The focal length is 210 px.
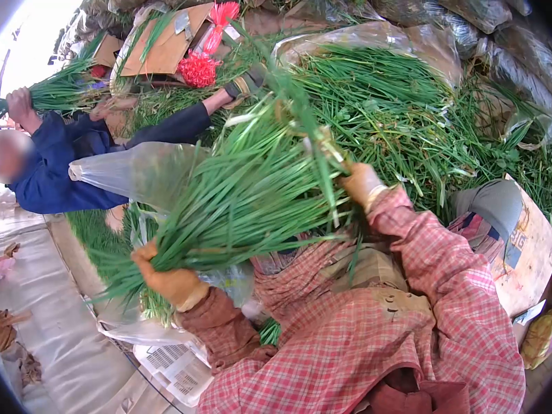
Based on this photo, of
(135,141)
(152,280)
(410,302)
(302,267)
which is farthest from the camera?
(135,141)

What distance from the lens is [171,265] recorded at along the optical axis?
27.1 centimetres

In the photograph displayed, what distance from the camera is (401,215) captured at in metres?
0.29

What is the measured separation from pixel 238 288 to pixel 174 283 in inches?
15.96

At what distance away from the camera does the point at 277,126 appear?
0.36 m

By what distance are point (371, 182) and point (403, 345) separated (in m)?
0.26

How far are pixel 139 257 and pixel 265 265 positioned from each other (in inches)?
8.59

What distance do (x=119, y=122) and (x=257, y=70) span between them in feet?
3.67

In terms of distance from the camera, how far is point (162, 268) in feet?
0.88

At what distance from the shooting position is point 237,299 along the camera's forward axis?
0.65m

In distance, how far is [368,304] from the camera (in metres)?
0.23

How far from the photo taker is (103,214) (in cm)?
126.5

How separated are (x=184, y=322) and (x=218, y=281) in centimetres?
29.8

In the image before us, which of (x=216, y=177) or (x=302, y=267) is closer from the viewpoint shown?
(x=216, y=177)

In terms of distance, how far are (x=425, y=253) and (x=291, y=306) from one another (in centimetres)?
26.9

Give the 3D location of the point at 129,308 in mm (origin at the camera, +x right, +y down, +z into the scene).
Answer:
(-454, 314, 484)

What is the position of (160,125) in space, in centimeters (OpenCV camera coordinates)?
(-36.6, -25.9, 56.3)

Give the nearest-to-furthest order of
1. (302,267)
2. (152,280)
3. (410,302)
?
(410,302) → (152,280) → (302,267)

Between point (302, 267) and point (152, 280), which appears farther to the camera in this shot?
point (302, 267)

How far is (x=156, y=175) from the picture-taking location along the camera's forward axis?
44.4 centimetres

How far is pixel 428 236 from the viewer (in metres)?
0.24

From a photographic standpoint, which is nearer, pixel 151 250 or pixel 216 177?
pixel 151 250

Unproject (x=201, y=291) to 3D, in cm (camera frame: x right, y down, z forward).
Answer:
(-10.8, 12.2, 27.7)
